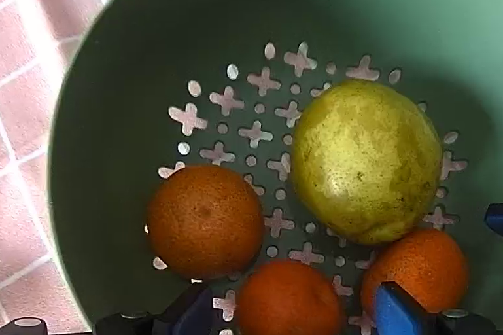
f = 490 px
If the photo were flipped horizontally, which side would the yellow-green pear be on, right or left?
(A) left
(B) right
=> A
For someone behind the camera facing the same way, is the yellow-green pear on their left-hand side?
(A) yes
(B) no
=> B
